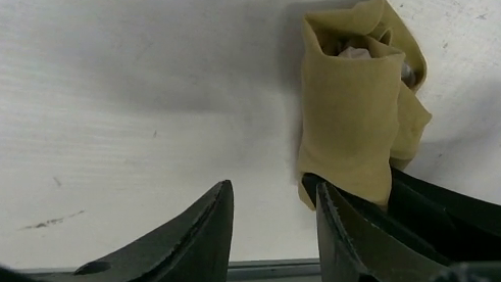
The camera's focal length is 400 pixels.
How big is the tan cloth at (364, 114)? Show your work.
Real size ≈ 8.4 cm
Edge pixels: (361, 196), (369, 0)
Size in the image = √((369 - 361)² + (196 - 0)²) = 196 px
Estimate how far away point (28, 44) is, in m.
0.133
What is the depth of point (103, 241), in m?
0.211
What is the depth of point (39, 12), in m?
0.128
